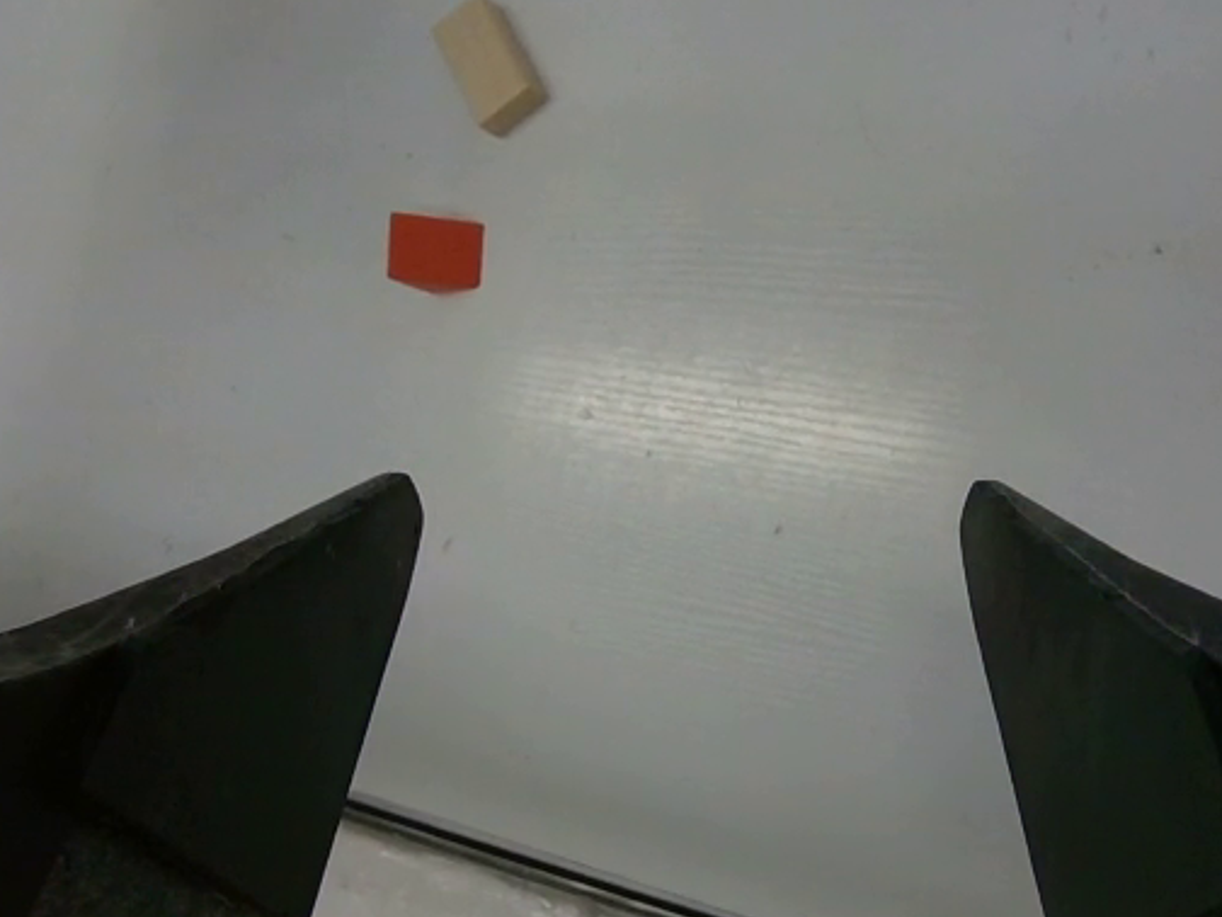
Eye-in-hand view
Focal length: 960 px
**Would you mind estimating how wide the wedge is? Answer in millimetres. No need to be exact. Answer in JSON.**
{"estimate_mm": 39}

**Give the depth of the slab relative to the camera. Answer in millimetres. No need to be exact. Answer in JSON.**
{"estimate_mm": 407}

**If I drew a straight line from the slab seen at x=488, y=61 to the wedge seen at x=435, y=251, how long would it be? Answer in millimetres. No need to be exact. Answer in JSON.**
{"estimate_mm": 85}

